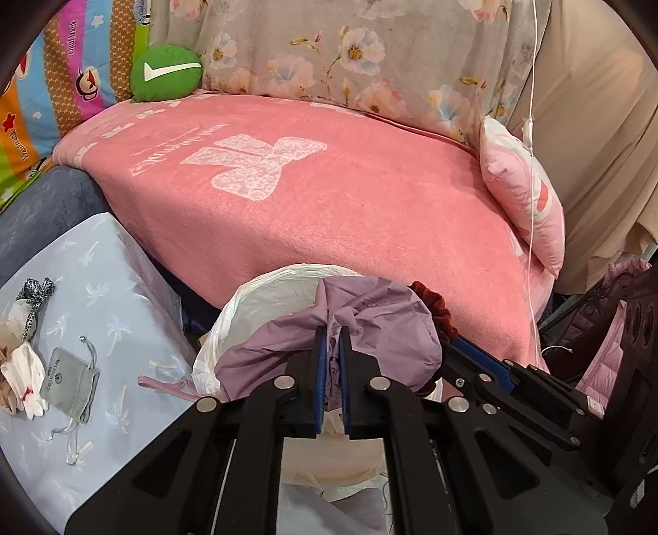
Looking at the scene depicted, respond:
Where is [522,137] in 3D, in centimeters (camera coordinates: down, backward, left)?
(-41.2, -55.1, -58.8)

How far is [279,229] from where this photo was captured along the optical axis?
323 millimetres

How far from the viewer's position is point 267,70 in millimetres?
722

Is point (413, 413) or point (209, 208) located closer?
point (413, 413)

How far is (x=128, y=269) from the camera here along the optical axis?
271mm

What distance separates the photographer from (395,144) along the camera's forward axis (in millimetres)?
606

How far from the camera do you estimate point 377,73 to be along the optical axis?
63.4 cm

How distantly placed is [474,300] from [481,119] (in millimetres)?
642

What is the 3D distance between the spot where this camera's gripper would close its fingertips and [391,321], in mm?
32

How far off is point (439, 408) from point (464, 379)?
0.049 metres

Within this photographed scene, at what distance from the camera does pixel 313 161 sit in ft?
1.489

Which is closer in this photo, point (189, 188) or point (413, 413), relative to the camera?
point (413, 413)

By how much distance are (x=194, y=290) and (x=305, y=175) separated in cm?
31.8

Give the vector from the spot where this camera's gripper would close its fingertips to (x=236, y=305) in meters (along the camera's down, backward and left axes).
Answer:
(0.004, -0.126, 0.106)

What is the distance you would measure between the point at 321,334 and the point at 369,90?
0.869m

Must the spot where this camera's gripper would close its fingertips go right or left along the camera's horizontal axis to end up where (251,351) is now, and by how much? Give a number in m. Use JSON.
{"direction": "left", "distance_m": 0.040}

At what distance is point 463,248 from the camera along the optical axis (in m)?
0.371

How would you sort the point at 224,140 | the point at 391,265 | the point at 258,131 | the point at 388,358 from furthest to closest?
the point at 258,131 → the point at 224,140 → the point at 391,265 → the point at 388,358

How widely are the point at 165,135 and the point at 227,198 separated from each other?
0.380 m

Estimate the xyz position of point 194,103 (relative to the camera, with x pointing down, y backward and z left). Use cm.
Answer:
(-58.9, -65.7, 50.0)

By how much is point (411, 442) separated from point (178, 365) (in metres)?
0.249

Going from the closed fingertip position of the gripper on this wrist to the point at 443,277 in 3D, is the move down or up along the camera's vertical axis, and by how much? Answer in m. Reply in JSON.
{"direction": "up", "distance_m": 0.024}

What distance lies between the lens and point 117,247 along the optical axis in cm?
28.7

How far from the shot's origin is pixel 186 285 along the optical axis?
1.625 feet

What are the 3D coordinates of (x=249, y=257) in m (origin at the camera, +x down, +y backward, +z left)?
(-0.017, -0.353, 0.124)

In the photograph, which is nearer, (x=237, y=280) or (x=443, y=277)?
(x=443, y=277)

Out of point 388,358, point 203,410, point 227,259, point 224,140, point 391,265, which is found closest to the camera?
point 203,410
